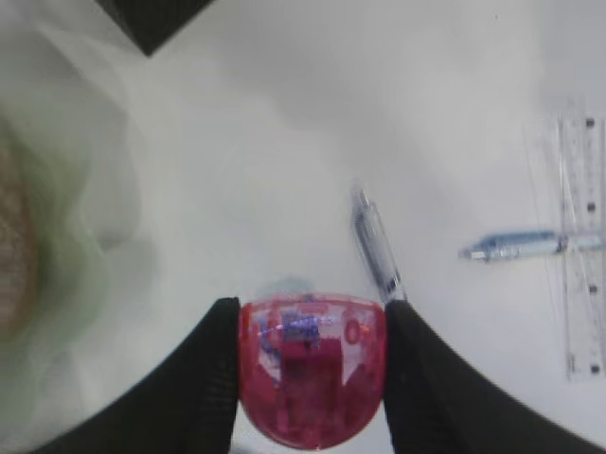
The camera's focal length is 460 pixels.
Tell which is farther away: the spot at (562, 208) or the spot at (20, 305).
spot at (562, 208)

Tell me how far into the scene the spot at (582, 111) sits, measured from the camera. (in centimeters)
30.3

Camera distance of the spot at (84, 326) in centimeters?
26.8

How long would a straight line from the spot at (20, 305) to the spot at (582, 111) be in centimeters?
35.0

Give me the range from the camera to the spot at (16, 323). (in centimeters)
24.6

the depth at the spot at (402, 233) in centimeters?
28.9

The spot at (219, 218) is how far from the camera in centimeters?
28.0

